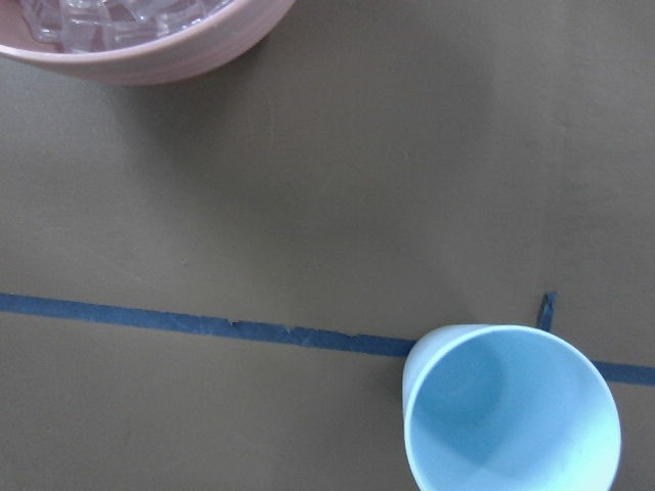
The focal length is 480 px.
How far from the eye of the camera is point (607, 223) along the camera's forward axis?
24.8cm

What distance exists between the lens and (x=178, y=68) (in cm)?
18.8

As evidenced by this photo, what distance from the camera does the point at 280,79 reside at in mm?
256

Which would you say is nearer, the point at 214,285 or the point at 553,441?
the point at 553,441

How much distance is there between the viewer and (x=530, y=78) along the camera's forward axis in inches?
9.92

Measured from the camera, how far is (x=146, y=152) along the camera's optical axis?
25.7 centimetres

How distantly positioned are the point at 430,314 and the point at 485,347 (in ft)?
0.104

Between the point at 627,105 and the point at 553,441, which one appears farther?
the point at 627,105

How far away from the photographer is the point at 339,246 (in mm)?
252

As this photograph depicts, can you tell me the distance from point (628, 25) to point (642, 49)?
1.5cm

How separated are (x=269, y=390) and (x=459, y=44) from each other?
0.685 feet

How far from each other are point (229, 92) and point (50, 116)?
0.099 metres

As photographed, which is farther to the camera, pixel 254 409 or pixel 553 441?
pixel 254 409

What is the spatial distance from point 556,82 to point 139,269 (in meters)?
0.242

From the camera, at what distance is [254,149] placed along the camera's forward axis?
255 millimetres

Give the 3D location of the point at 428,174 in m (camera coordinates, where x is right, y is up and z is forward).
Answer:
(0.053, 0.039, 0.252)

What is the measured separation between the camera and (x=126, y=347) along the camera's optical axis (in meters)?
0.252

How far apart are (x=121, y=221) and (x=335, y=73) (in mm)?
140

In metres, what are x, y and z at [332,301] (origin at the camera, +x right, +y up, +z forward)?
(0.002, -0.028, 0.251)

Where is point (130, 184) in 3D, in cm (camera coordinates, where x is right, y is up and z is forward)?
(-10.6, 3.4, 25.6)

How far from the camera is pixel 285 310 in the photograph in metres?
0.251
